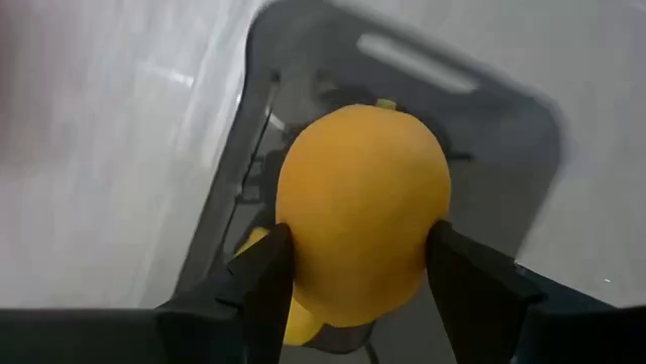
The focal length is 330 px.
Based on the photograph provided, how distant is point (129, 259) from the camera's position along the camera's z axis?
0.21 meters

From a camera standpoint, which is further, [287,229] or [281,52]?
[281,52]

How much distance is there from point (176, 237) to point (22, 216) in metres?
0.09

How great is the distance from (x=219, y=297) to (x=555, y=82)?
25.0 cm

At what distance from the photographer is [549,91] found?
0.22 m

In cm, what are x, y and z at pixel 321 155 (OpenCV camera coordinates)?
(-0.1, -0.9, 9.6)

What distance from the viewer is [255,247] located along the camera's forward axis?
0.279 ft

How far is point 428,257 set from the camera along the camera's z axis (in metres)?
0.10

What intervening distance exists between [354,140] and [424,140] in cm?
2.3

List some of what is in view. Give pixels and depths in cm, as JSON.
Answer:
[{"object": "yellow-orange fruit", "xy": [362, 207], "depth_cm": 9.0}]

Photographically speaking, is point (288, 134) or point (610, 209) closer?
point (288, 134)

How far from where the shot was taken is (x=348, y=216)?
9.0 cm

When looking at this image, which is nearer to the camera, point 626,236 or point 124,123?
point 124,123

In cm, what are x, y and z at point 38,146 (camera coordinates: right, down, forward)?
(-17.0, -2.3, 19.2)

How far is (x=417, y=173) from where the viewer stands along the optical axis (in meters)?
0.09

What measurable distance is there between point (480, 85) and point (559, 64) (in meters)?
0.06

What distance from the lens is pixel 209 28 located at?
0.625ft

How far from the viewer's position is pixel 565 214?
0.772 ft
